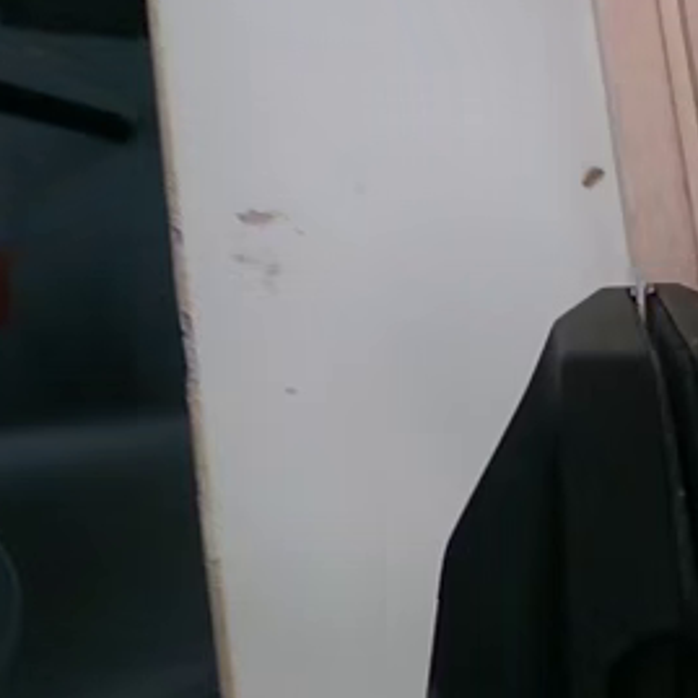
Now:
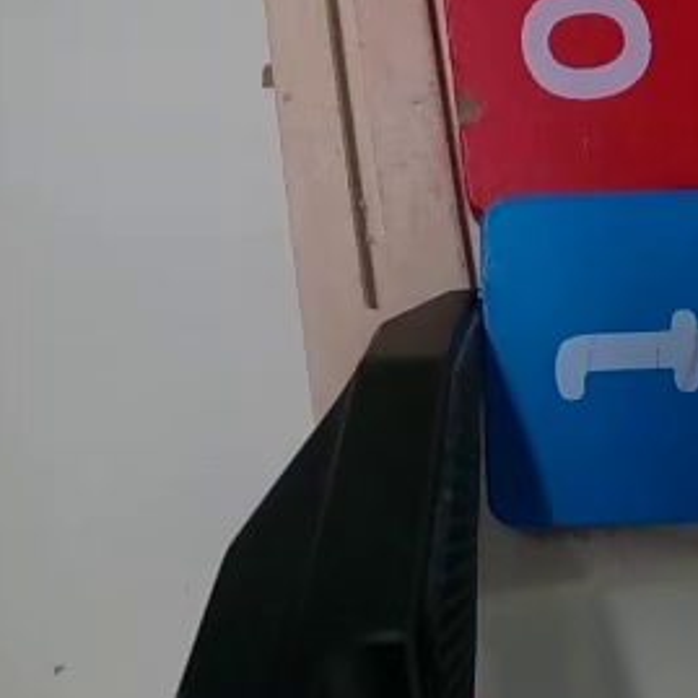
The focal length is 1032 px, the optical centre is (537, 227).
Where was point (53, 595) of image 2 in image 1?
out of view
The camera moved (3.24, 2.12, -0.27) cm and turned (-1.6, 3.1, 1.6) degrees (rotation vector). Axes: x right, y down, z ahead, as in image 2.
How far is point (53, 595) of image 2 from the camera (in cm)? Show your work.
Match in image 1: out of view, so can't triangulate
Depth by eye ≈ 13.2 cm
